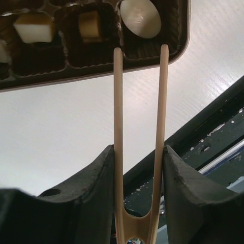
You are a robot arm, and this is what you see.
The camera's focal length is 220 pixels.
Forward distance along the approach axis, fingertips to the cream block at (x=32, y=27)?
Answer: about 8.0 cm
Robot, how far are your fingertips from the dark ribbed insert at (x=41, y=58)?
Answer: about 10.8 cm
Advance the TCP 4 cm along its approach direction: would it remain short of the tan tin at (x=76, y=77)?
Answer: yes
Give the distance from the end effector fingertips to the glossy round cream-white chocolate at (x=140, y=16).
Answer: about 10.5 cm
